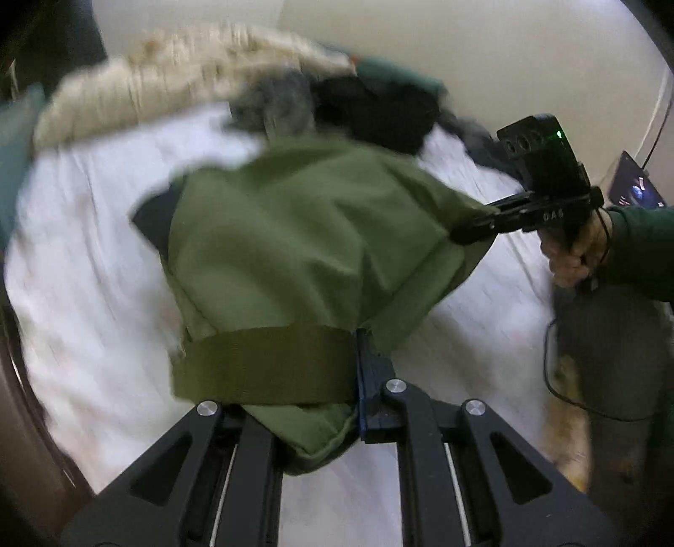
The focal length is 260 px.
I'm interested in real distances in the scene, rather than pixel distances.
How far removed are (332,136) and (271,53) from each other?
0.485m

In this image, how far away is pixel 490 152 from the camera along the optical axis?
32.43 inches

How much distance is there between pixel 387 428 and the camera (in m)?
0.063

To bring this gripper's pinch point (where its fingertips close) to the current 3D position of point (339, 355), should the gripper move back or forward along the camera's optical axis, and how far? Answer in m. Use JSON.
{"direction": "back", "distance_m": 0.043}

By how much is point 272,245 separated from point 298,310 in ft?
0.086

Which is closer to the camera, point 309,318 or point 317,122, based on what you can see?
point 309,318

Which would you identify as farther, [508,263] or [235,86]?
[235,86]

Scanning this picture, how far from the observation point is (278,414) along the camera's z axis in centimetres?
6.5

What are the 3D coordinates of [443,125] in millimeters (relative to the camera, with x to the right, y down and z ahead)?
(452, -629, 922)

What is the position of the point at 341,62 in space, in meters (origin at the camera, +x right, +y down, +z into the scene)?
(0.012, -0.702, 0.663)

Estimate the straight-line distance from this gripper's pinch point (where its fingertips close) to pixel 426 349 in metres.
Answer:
0.177

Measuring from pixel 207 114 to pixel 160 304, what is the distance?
558mm

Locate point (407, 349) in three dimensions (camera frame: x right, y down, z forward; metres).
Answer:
(0.073, 0.082, 0.262)

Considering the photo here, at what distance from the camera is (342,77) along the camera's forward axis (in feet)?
1.671

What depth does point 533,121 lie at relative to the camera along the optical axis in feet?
0.478

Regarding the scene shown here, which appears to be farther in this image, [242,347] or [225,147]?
[225,147]

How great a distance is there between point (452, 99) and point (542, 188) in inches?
44.30

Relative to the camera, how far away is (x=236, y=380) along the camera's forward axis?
0.070 meters

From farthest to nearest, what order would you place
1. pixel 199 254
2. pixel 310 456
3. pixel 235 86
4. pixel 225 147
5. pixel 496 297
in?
pixel 235 86 → pixel 225 147 → pixel 496 297 → pixel 199 254 → pixel 310 456

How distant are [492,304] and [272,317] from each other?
35.8 cm

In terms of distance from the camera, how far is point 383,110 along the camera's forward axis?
0.536 metres

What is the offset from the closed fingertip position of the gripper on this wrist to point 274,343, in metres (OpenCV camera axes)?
(-0.019, -0.013, -0.054)

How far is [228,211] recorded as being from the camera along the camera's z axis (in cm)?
10.3

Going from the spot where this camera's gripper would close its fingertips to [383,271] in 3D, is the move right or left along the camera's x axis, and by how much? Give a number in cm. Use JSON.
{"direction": "right", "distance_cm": 2.6}

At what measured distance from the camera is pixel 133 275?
0.716 ft

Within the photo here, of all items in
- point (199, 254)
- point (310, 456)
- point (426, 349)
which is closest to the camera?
point (310, 456)

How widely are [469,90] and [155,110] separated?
1239 mm
